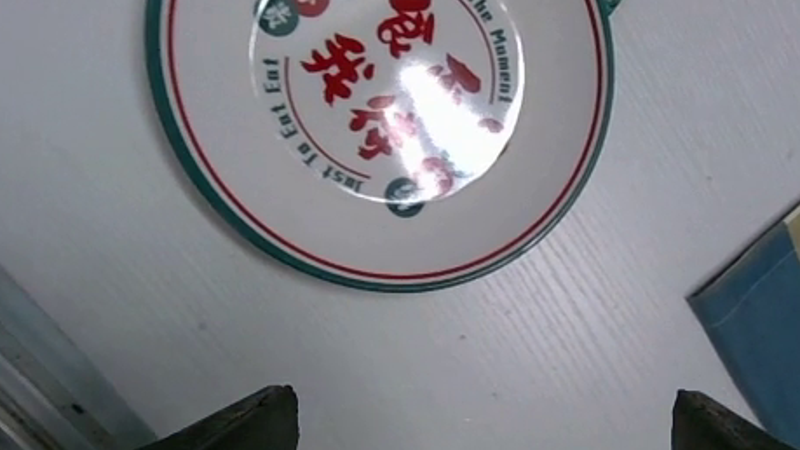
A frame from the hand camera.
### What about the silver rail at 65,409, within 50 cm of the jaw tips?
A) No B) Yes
B)

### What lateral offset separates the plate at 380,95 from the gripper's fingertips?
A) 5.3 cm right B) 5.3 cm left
B)

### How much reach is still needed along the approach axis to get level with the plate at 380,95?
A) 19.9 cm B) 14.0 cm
A)

